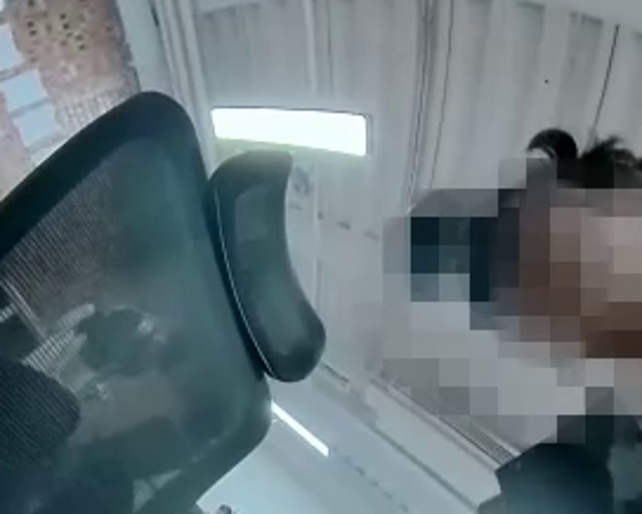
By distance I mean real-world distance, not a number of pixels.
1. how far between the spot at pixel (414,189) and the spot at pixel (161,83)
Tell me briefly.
Roughly 6.1 ft.
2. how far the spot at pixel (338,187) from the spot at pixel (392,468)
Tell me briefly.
Best guess: 7.5 ft.
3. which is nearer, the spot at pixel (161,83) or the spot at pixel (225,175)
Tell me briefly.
The spot at pixel (225,175), I think.
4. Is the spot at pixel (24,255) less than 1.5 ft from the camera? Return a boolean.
true
